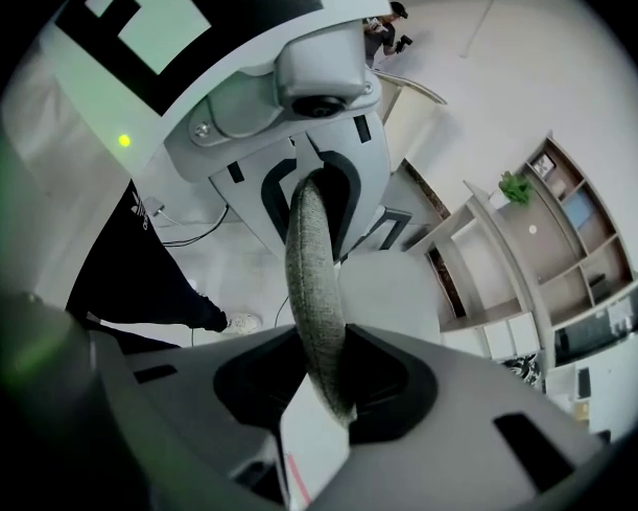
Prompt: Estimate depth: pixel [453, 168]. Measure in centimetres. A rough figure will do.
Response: 92 cm

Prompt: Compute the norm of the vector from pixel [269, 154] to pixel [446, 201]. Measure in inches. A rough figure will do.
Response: 60 in

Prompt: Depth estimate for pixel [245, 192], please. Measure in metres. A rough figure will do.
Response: 0.07 m

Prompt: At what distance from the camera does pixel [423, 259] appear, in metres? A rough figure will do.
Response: 1.21 m

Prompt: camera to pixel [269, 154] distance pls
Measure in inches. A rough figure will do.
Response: 2 in

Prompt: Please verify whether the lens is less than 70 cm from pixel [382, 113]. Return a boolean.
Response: false

